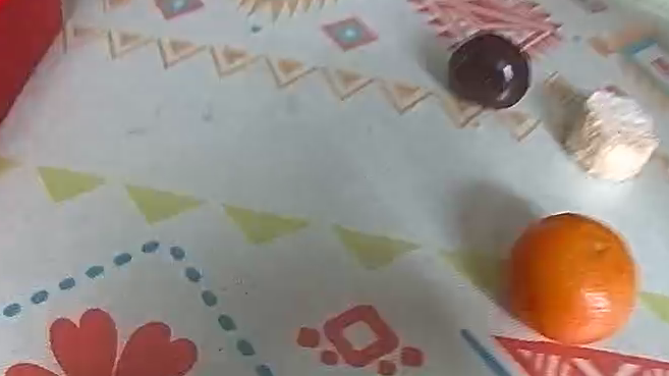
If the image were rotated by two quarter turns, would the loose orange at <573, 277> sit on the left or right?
left

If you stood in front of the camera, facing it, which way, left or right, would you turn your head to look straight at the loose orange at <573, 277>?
left

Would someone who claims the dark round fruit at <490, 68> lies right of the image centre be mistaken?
no

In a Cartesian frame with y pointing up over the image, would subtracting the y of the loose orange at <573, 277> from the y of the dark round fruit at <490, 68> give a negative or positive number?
positive

